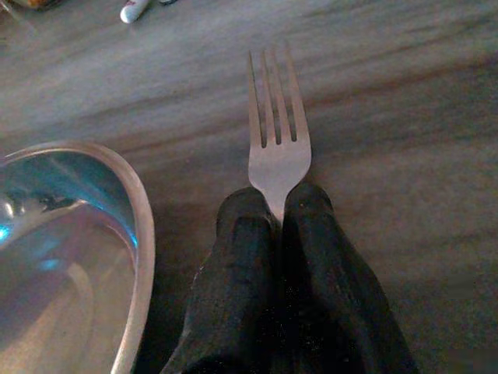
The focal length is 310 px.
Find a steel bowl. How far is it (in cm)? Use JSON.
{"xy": [76, 224], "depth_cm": 13.0}
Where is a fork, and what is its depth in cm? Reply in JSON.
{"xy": [281, 147], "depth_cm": 11.2}
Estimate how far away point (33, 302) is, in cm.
11.8
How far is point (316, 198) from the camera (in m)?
0.09
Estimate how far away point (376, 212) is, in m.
0.09
